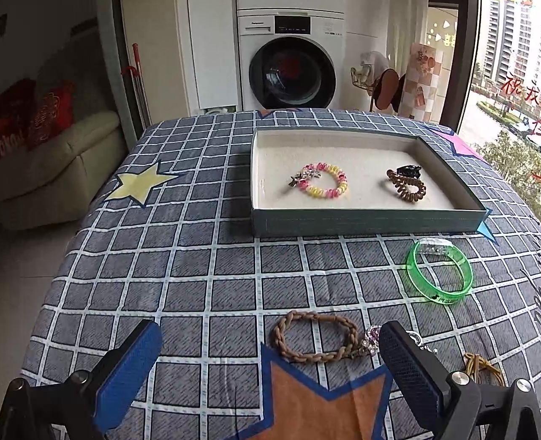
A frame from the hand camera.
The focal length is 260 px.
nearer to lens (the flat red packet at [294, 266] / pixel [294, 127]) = Not in this picture.
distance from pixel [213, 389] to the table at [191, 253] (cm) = 13
